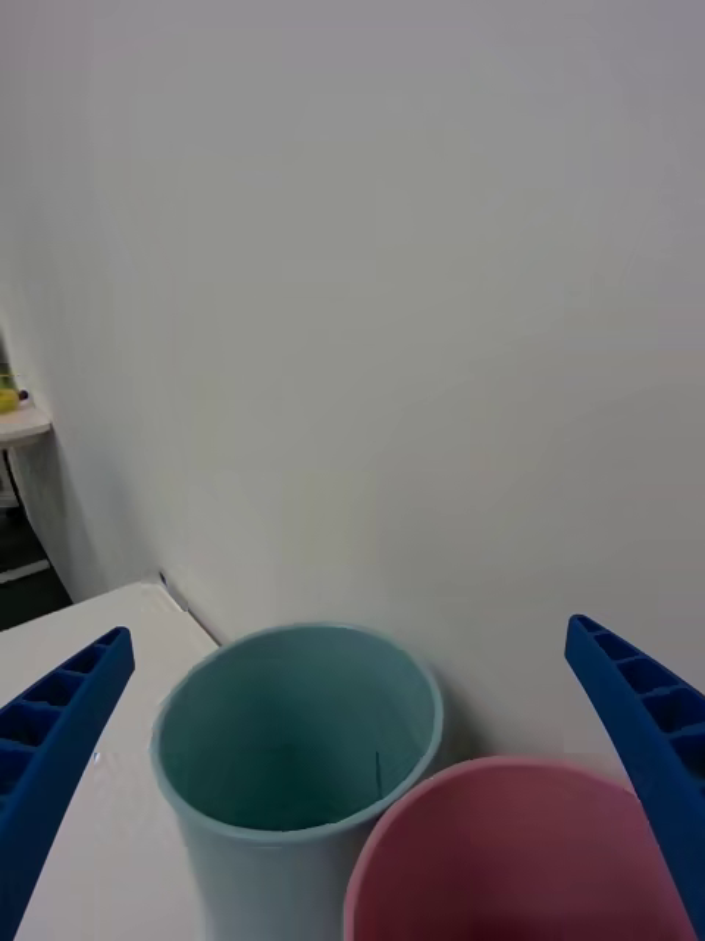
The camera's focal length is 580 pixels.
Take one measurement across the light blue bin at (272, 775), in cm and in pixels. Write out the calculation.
Real size: about 12.9 cm
Opposite edges: (159, 782), (414, 782)
Size in pixels = 414 - 159 = 255 px
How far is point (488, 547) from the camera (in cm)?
31.4
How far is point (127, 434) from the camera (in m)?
0.879
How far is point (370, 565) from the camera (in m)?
0.415
